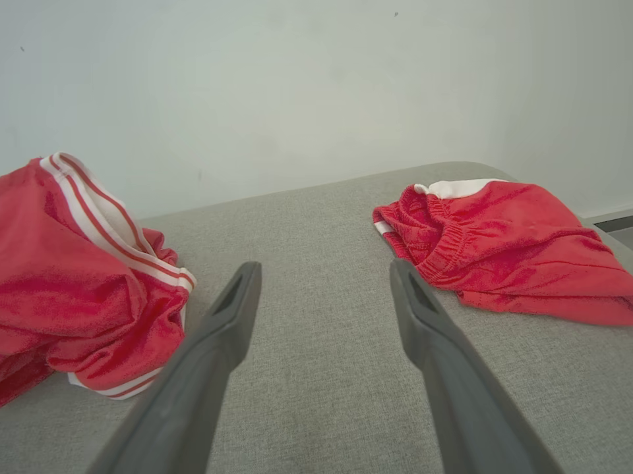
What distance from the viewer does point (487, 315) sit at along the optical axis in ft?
0.73

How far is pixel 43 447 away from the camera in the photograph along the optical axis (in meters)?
0.19

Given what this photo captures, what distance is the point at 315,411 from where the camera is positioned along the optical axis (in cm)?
18.8

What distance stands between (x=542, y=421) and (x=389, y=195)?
0.944 ft

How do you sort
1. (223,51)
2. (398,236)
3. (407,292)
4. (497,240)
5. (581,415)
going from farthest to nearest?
(223,51) → (398,236) → (497,240) → (581,415) → (407,292)

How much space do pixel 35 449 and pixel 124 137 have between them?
515 mm

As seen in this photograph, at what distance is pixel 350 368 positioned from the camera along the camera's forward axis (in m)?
0.21

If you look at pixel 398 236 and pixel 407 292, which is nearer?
pixel 407 292

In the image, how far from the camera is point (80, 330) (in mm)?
186

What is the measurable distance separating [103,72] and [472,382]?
2.172ft

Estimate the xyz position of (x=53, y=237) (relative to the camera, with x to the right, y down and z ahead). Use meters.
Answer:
(-0.156, 0.000, 0.196)

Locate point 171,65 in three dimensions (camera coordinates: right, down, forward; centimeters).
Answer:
(-22.8, -27.2, 53.7)

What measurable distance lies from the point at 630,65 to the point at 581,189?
0.25m

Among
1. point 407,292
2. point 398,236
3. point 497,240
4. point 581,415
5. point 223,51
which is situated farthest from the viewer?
point 223,51

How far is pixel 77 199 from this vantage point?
0.22 metres

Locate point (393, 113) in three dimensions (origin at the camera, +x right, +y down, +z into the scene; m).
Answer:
(0.143, -0.227, 0.596)

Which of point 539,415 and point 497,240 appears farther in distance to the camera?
point 497,240

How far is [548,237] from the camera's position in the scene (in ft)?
0.76

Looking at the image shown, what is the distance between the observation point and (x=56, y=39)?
50.6 centimetres

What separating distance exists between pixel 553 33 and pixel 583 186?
340mm

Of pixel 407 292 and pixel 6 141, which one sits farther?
pixel 6 141

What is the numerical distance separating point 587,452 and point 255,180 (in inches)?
23.51

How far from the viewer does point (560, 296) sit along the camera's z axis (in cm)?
20.9
